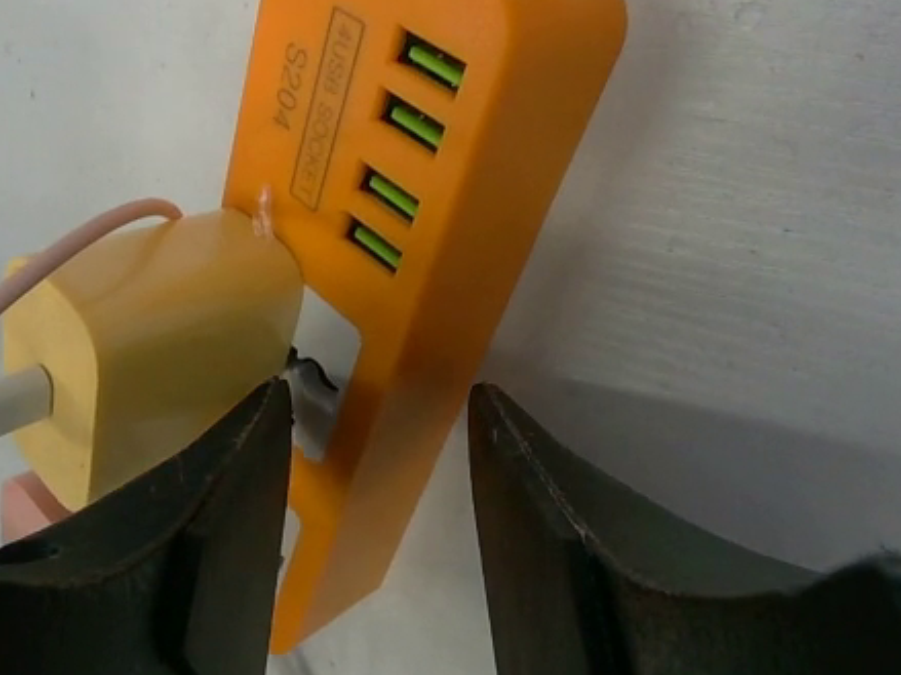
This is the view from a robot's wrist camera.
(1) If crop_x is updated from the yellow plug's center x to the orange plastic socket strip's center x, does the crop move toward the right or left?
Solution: Right.
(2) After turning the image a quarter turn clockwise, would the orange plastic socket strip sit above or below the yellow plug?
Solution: Below.
